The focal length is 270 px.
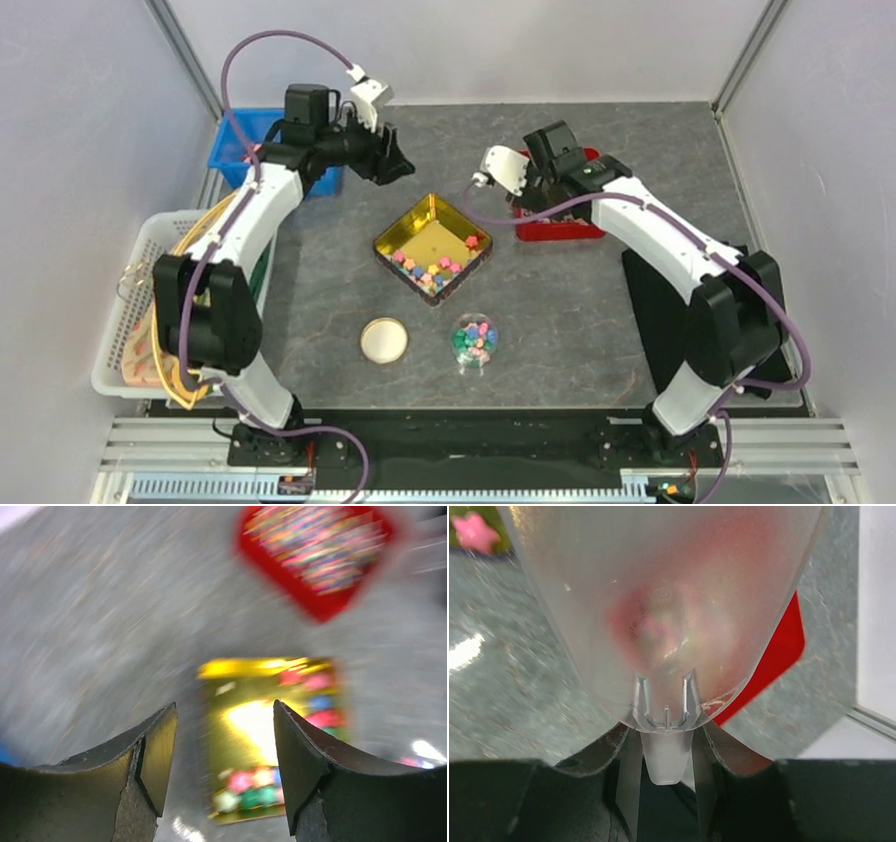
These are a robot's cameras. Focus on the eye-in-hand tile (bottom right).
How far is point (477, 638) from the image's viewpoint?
215 millimetres

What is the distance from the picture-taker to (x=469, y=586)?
20.1 centimetres

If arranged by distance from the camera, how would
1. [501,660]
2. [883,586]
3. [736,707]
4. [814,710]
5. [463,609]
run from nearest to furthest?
[463,609] < [501,660] < [736,707] < [883,586] < [814,710]

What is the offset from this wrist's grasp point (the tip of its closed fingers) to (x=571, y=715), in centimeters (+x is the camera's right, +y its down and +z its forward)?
(-10.1, 2.1, 12.9)

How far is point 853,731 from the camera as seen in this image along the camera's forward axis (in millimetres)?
567

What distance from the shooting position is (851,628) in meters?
0.455

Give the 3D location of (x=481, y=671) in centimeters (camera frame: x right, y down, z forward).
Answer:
(-15.8, -0.3, 22.5)

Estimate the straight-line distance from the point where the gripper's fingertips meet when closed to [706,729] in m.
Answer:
0.046

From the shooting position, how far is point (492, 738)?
0.250m

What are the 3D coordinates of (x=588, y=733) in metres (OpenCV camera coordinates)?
(-0.090, 0.063, 0.296)

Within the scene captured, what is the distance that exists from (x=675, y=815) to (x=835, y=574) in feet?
1.330

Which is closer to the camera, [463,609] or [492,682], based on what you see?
[463,609]

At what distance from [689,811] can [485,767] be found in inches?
15.80

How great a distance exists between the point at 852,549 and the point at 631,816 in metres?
0.455

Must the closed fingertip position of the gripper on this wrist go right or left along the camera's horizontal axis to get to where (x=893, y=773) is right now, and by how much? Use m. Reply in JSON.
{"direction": "right", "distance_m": 0.029}

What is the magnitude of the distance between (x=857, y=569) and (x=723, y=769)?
46.7cm

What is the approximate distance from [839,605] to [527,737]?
460mm

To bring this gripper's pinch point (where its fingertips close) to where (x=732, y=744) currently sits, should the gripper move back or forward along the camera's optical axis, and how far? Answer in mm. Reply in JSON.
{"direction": "back", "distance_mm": 59}

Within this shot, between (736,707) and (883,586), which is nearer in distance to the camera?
(736,707)

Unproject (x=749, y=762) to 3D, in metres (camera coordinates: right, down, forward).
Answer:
(0.021, 0.024, 0.073)

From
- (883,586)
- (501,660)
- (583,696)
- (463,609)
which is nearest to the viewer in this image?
(463,609)

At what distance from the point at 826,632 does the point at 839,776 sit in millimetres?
461

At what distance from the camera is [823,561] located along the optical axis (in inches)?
14.28

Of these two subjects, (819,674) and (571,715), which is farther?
(819,674)

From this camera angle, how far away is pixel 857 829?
29 mm

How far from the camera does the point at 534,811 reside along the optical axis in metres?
0.034

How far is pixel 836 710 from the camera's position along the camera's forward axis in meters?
0.542
